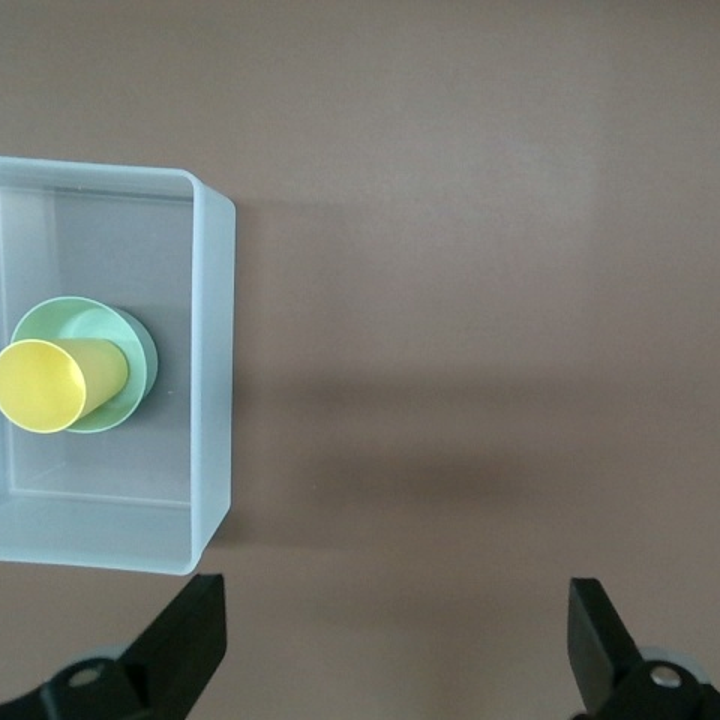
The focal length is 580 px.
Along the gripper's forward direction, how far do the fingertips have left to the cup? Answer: The cup: 295 mm.
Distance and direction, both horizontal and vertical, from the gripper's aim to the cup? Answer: I'd say 299 mm left and 23 mm up.
